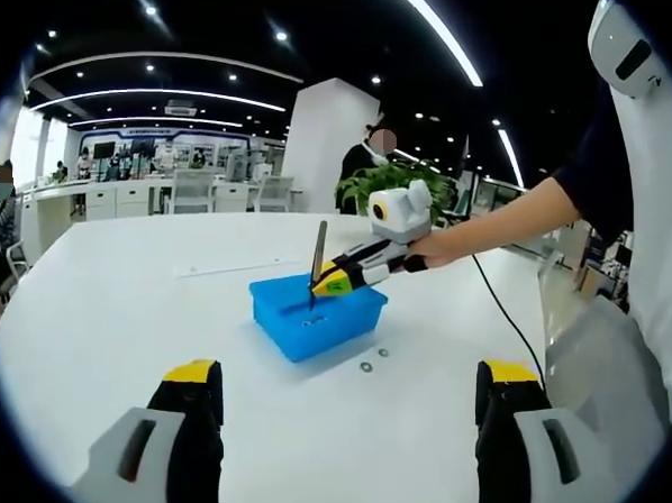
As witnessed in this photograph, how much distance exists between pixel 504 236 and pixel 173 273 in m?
0.559

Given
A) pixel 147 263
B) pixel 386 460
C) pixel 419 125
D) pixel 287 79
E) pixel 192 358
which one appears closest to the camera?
pixel 386 460

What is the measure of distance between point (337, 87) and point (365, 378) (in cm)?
372.8

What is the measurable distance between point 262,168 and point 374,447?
152.57 inches

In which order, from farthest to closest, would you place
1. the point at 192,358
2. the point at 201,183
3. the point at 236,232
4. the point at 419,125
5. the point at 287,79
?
1. the point at 419,125
2. the point at 287,79
3. the point at 201,183
4. the point at 236,232
5. the point at 192,358

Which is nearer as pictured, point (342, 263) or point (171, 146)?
point (342, 263)

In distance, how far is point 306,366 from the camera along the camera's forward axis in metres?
0.248

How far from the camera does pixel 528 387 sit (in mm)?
58

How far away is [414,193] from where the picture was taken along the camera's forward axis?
281 mm

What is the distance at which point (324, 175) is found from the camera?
10.671 feet

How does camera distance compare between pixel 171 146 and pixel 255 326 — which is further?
pixel 171 146

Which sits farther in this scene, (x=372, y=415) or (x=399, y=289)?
(x=399, y=289)

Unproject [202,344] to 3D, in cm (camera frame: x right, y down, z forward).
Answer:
(-16.3, 11.0, 23.9)

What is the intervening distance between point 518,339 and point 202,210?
8.624 ft

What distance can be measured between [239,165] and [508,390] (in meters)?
3.696

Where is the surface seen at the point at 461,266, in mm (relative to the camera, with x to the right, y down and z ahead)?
(465, 54, 795)

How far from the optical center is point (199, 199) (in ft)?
6.982

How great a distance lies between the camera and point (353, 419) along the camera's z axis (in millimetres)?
183

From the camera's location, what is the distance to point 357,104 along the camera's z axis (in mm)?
3238

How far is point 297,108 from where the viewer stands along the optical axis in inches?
137.78

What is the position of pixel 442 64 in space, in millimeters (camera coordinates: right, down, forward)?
(1329, -2453, 2125)

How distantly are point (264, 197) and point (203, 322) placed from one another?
2782 mm

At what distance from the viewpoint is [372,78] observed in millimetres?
2923
